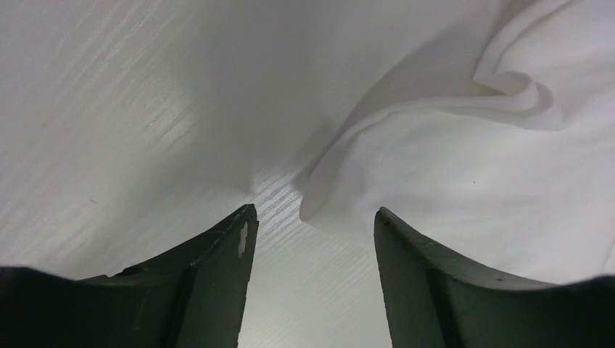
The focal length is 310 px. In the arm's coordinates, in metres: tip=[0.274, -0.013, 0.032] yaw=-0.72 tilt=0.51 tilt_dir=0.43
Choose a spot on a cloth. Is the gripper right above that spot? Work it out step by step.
Cloth: pixel (487, 167)
Spot straight below the gripper: (305, 197)
Offset right in the image ≈ 0.106 m
Offset up in the image ≈ 0.009 m
Image right, in the arm's axes = (cos(yaw), sin(yaw)) = (cos(-0.72), sin(-0.72)) = (0.752, -0.659)
Image up, in the arm's axes = (-sin(yaw), cos(yaw)) = (0.659, 0.752)
Move = offset right × image right + offset up × image up = 0.106 × (0.752, -0.659) + 0.009 × (0.659, 0.752) = (0.086, -0.063) m
New position = tip + move = (0.274, -0.013) + (0.086, -0.063) = (0.360, -0.076) m
Length of the move = √(0.086² + (-0.063)²) = 0.107 m
Lined up (within 0.02 m)? 0.107 ≥ 0.02, so no
